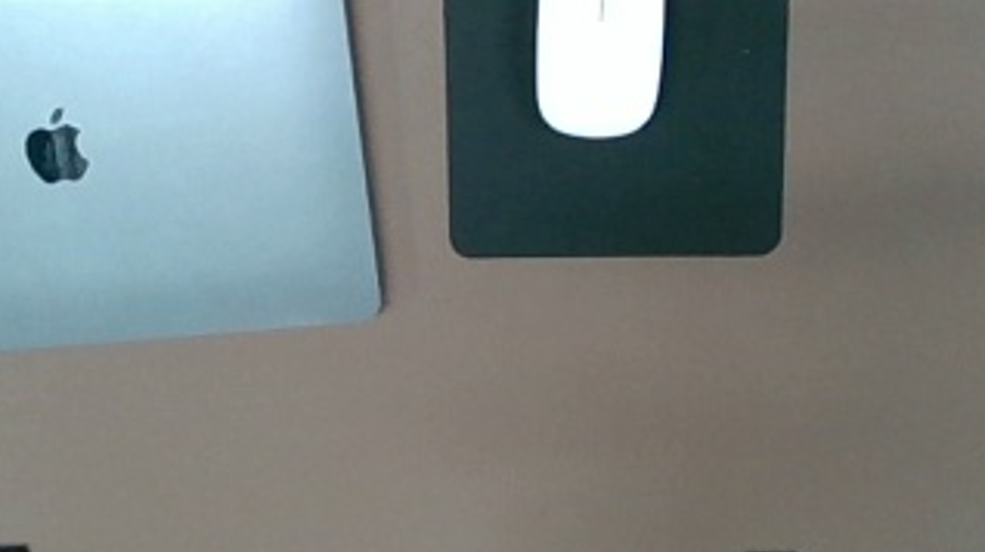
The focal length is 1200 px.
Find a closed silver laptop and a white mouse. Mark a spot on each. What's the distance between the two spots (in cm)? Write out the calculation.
Closed silver laptop: at (57, 125), depth ≈ 58.7 cm
White mouse: at (599, 13), depth ≈ 55.1 cm
Difference across the image ≈ 26.6 cm
Depth difference = 58.7 - 55.1 = 3.6 cm
Distance = sqrt(difference across the image^2 + depth difference^2) = sqrt(26.6^2 + 3.6^2) = 26.8 cm
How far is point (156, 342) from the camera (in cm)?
61.6
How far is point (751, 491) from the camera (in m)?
0.625
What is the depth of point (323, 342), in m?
0.615
